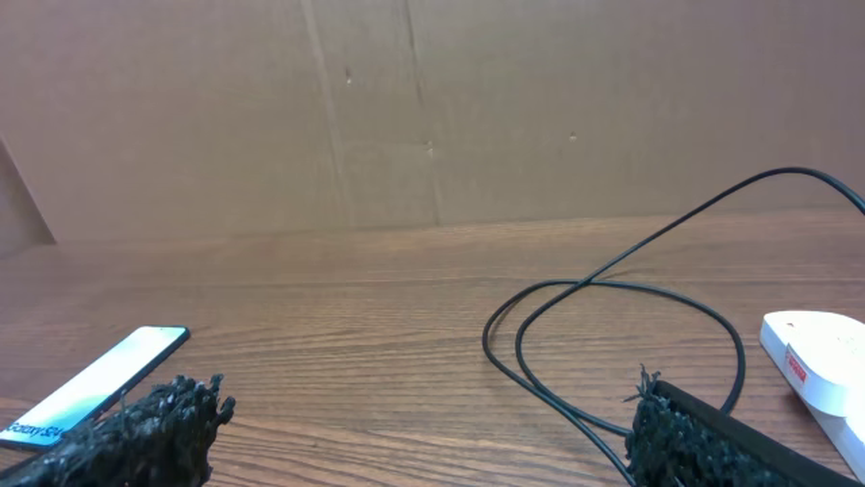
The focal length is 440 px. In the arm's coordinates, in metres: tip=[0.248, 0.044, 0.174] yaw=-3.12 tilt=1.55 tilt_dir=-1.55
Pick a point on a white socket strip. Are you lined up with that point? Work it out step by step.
White socket strip: at (812, 340)
Where the gripper would land if lowered vertically: below the picture
Gap right in the picture ≈ 0.242 m
Gap up in the picture ≈ 0.171 m
Picture right, in the arm's axes = (cos(yaw), sin(yaw)) = (cos(-3.12), sin(-3.12)) = (-1.000, -0.022)
Picture up, in the arm's axes = (-sin(yaw), cos(yaw)) = (0.022, -1.000)
Move = gap right * picture right + gap up * picture up = 0.242 * (-1.000, -0.022) + 0.171 * (0.022, -1.000) = (-0.238, -0.176) m
Target = tip + move = (0.248, 0.044) + (-0.238, -0.176) = (0.010, -0.132) m
Distance to move = sqrt((-0.238)^2 + (-0.176)^2) = 0.296 m
Lined up (within 0.02 m)? 0.296 >= 0.02, so no
